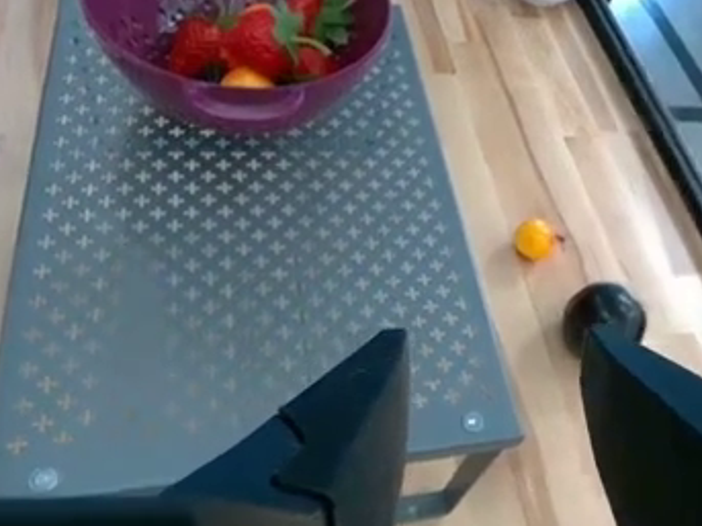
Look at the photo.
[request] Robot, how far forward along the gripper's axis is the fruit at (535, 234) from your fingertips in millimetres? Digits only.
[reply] 403
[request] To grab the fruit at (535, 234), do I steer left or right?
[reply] right
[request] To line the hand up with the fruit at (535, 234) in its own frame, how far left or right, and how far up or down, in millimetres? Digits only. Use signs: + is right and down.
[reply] 58, 119
